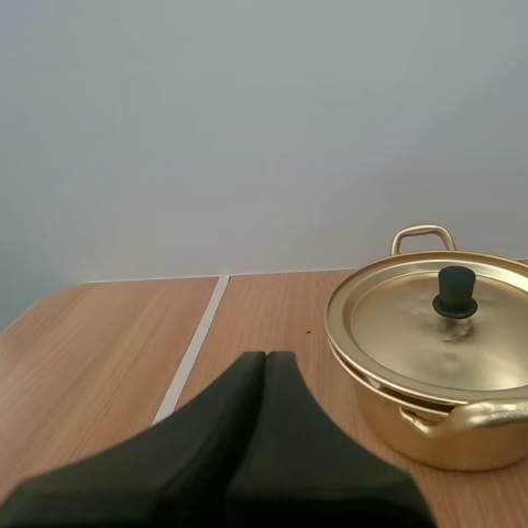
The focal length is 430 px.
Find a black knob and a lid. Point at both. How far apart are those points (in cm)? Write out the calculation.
Black knob: pixel (455, 303), depth ≈ 26.8 cm
Lid: pixel (451, 327), depth ≈ 26.1 cm
Offset in the image plane ≈ 1.5 cm
Depth offset = 26.8 - 26.1 = 0.7 cm
Distance = sqrt(offset in the image plane^2 + depth offset^2) = sqrt(1.5^2 + 0.7^2) = 1.7 cm
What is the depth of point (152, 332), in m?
0.418
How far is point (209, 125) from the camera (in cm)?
42.6
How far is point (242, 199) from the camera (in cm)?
46.4
